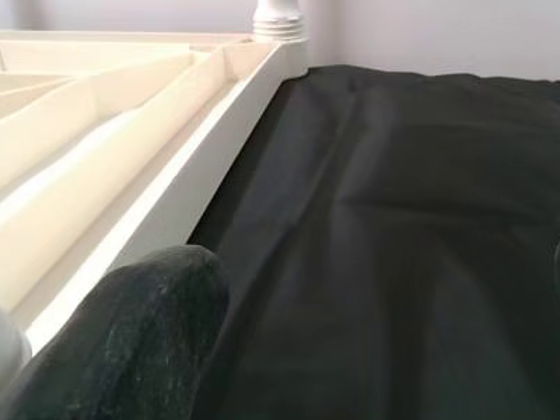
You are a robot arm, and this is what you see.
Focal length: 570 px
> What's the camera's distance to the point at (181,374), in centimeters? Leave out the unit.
8.3
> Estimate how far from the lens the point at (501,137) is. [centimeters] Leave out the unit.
40.5
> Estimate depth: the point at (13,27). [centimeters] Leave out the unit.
71.3
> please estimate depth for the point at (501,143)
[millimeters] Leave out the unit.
397
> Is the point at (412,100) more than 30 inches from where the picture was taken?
No
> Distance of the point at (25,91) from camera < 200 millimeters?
No
